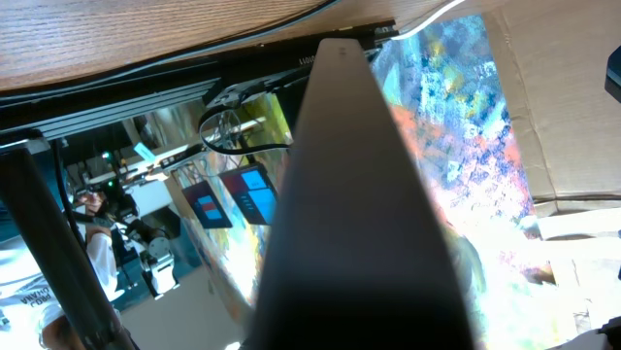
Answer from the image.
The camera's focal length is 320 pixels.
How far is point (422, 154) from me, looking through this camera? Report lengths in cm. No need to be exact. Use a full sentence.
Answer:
Point (422, 154) sits 95 centimetres from the camera.
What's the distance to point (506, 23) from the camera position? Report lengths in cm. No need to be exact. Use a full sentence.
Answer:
In this image, the depth of point (506, 23) is roughly 65 centimetres.
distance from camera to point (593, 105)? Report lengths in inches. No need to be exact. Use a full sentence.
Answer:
In camera coordinates, point (593, 105) has a depth of 24 inches.
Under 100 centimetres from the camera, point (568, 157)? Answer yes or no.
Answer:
Yes
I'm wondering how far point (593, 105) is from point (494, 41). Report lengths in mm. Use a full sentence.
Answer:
The vector from point (494, 41) to point (593, 105) has a length of 229 millimetres.
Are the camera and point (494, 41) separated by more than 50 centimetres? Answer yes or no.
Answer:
Yes
